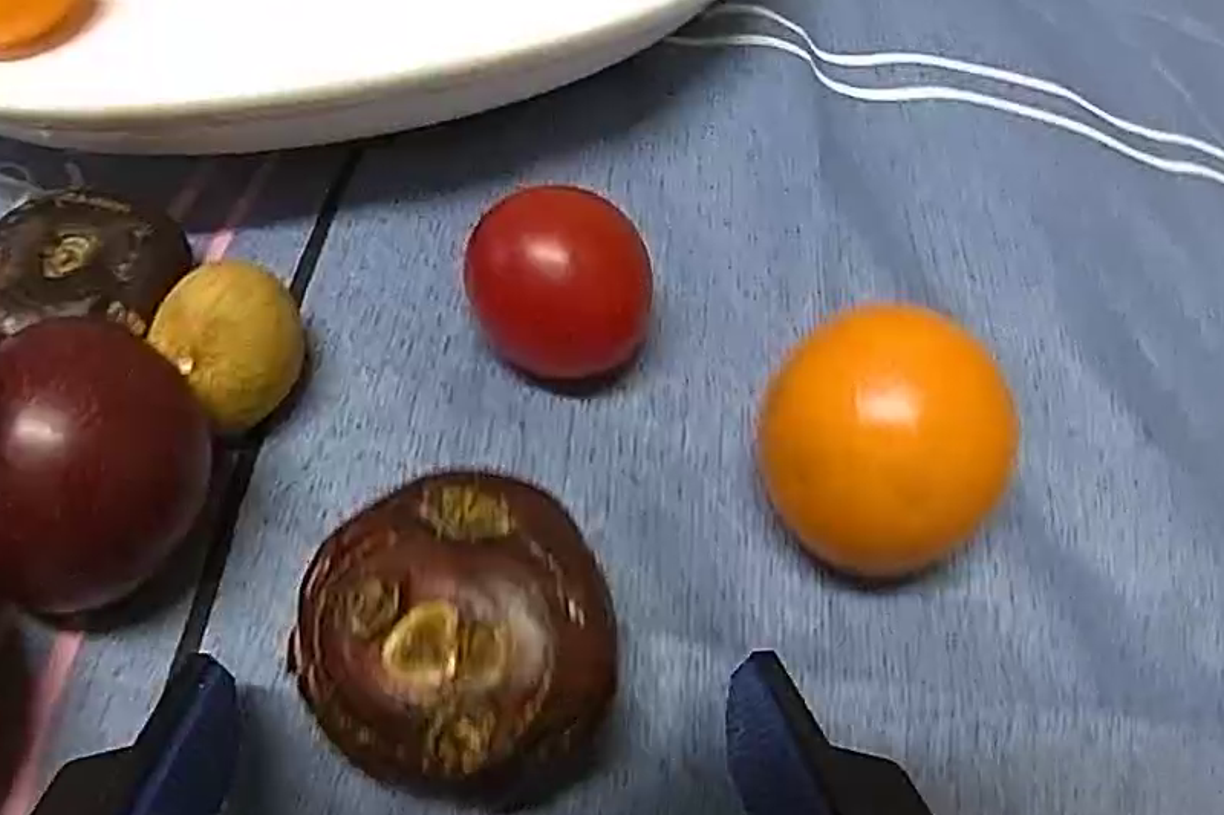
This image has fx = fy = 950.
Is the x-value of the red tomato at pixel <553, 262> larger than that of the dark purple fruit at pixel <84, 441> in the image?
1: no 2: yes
2

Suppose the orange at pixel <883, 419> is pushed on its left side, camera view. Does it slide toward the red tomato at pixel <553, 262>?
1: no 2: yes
1

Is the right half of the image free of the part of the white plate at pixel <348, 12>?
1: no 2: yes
2

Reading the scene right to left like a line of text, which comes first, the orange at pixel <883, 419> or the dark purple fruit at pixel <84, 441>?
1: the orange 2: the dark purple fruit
1

